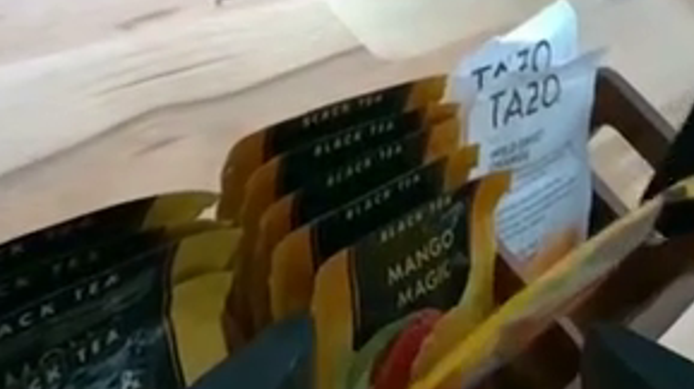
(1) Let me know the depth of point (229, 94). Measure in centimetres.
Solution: Measured from the camera, point (229, 94) is 26.4 cm away.
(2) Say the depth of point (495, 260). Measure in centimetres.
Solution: Seen from the camera, point (495, 260) lies at a depth of 19.6 cm.
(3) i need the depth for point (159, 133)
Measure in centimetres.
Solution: Looking through the camera, point (159, 133) is about 24.2 cm away.
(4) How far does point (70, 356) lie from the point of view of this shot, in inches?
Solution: Point (70, 356) appears at a camera distance of 4.5 in.
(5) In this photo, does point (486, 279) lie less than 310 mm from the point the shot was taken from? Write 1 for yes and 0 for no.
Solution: 1
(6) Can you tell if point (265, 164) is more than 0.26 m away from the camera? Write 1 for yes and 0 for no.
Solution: 0
